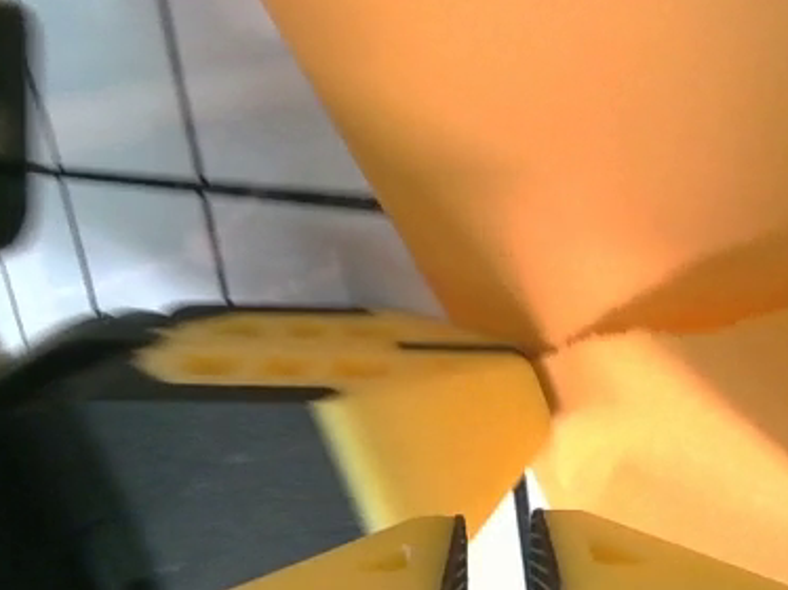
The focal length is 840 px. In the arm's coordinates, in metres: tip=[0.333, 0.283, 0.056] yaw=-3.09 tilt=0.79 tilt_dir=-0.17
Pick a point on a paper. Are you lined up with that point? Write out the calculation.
Paper: at (652, 49)
Spot straight below the gripper: (703, 415)
Offset right in the picture ≈ -0.009 m
Offset up in the picture ≈ 0.052 m
Picture right, in the arm's axes = (cos(yaw), sin(yaw)) = (cos(-3.09), sin(-3.09)) = (-0.999, -0.052)
Picture up, in the arm's axes = (-sin(yaw), cos(yaw)) = (0.052, -0.999)
Move = offset right · picture right + offset up · picture up = -0.009 · (-0.999, -0.052) + 0.052 · (0.052, -0.999) = (0.012, -0.051) m
Target = tip + move = (0.333, 0.283) + (0.012, -0.051) = (0.345, 0.232) m
Distance to move = √(0.012² + (-0.051)²) = 0.052 m
Lined up (within 0.02 m)? 0.052 ≥ 0.02, so no
